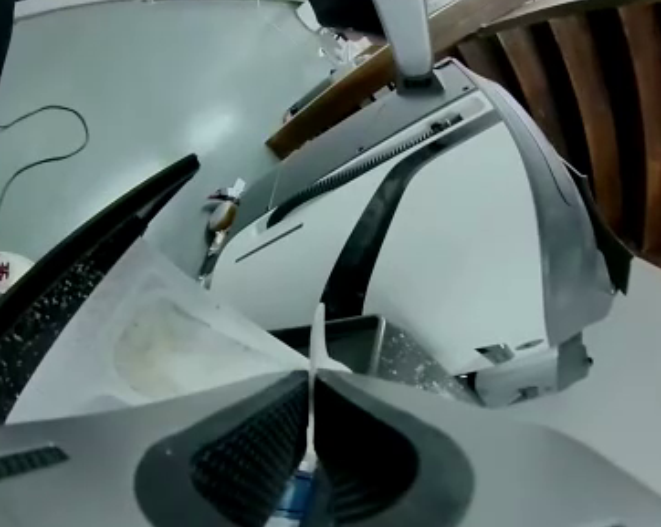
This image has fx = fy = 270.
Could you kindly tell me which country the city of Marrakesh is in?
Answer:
Morocco
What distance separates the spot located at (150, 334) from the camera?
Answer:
Roughly 0.122 m.
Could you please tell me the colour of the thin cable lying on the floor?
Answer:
The thin cable on the floor is black.
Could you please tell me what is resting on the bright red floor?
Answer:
The floor is actually pale grey-green, not red.
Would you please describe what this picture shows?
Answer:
A wrist or gripper camera looks past two dark, textured gripper fingers holding a thin white item, with a large white and grey machine, a pale sheet-like surface and a shiny floor beyond.
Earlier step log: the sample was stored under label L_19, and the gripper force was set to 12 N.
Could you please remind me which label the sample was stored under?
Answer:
The sample was stored under label L_19.
